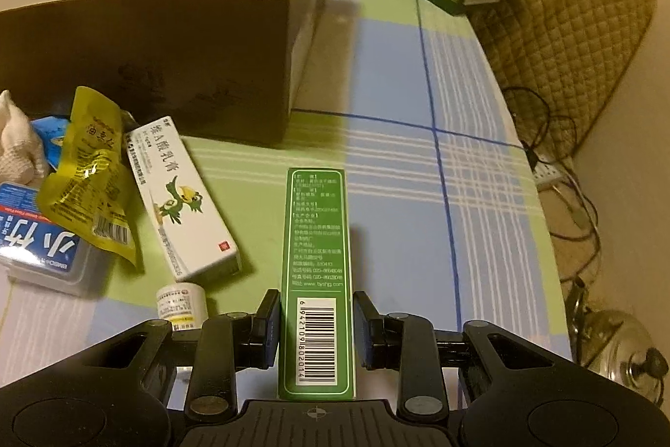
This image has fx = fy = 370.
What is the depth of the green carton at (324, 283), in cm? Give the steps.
Real size ≈ 2.5 cm
Opposite edges: (281, 283), (351, 283)
Apparent size = 351 − 281 = 70 px
Depth = focal length × real size ÷ apparent size = 370 × 2.5 ÷ 70 = 13.2 cm
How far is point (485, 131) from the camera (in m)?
0.303
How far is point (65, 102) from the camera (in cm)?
25.0
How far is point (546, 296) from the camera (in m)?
0.220
